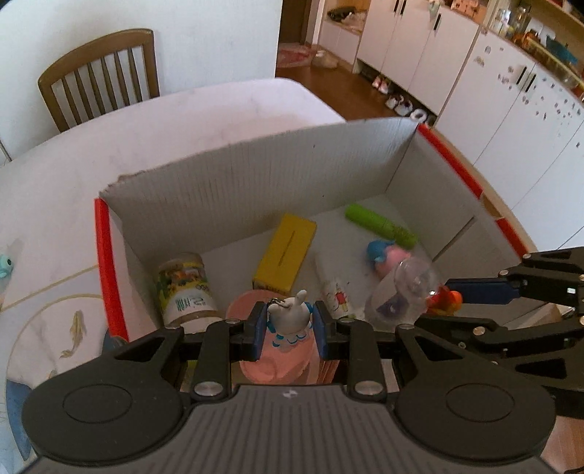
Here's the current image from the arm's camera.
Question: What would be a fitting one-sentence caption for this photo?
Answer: A black gripper reaches into an open box of assorted items on a table.

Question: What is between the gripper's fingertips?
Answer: A small shiny, pale blue-silver item

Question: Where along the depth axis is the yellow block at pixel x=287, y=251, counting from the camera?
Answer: 22.3 centimetres

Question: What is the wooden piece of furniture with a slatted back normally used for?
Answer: Sitting on

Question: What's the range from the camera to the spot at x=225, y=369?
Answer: 6.9 centimetres

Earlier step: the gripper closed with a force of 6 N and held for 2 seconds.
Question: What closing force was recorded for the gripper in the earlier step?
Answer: 6 N

